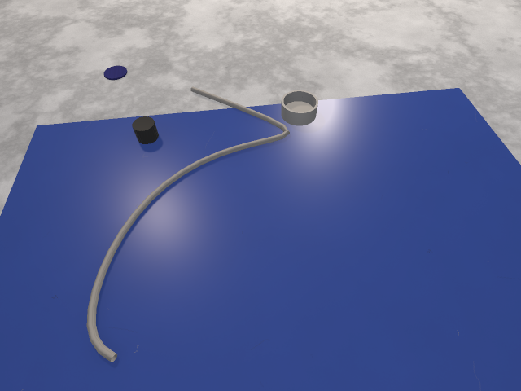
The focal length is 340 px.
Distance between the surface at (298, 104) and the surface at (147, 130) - 13.9 centimeters
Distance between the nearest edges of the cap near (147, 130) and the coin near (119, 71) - 9.2 centimeters
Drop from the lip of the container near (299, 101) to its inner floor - 1.1 centimeters
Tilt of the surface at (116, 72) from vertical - 90°
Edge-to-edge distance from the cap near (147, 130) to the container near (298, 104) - 11.3 centimeters
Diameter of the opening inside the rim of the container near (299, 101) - 2.9 centimeters
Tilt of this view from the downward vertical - 37°
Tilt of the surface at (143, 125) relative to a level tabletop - 0°
